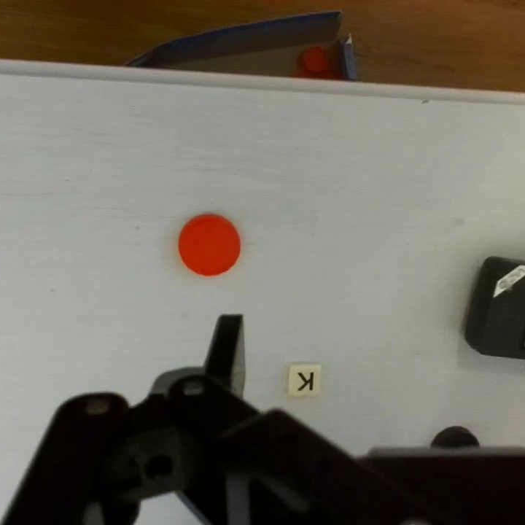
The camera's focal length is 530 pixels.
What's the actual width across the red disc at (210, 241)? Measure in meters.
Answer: 0.032 m.
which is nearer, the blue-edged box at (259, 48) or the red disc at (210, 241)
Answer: The red disc.
